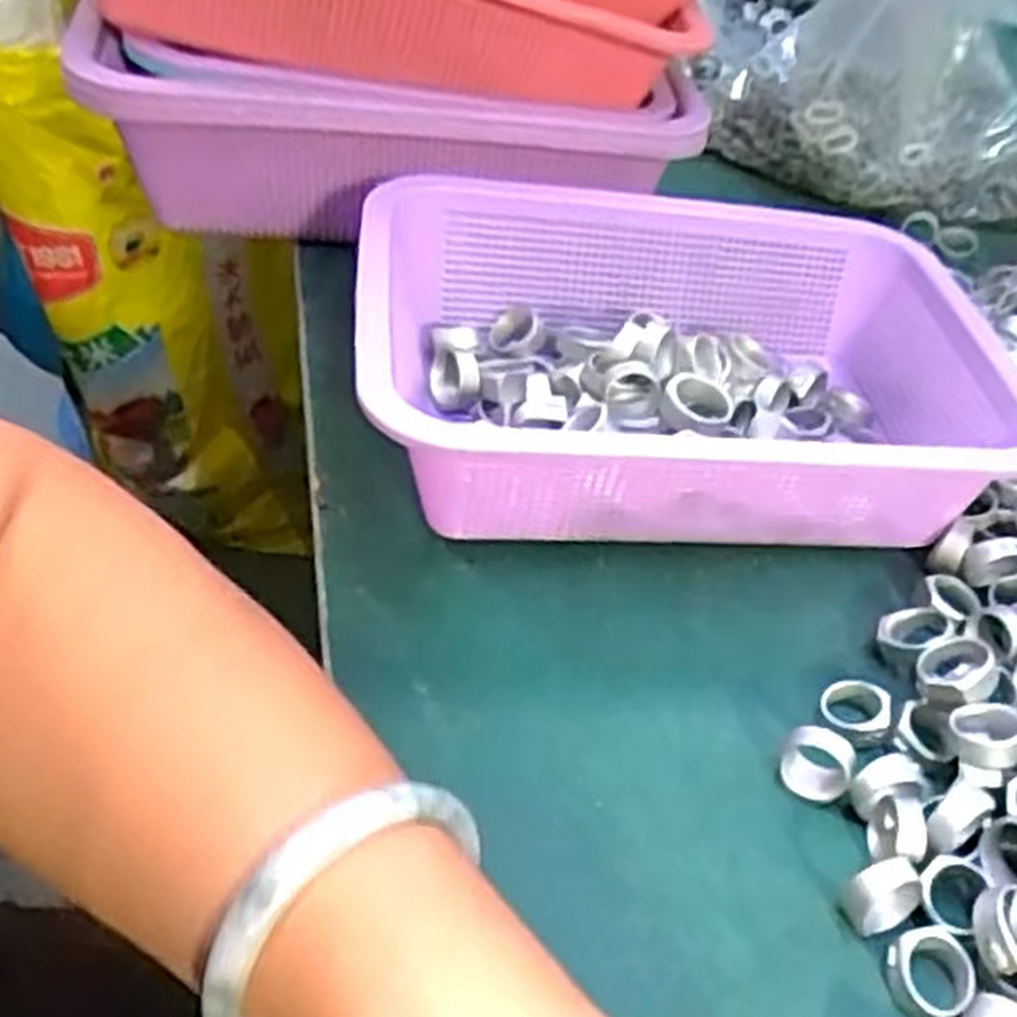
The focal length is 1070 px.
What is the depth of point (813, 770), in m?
0.343
